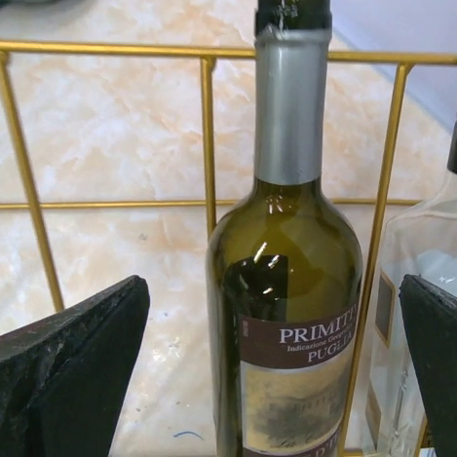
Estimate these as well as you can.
For alignment with the rack @ 0,48, would you move the gripper left or right?
A. left B. right
A.

Estimate the distance between the fingertips and the bottle label @ 295,354.
A. 218 millimetres B. 49 millimetres C. 23 millimetres D. 103 millimetres
B.

Would moving the gripper 200 millimetres in its pointing direction leave it still before the rack @ 0,48?
A. Yes B. No
B.

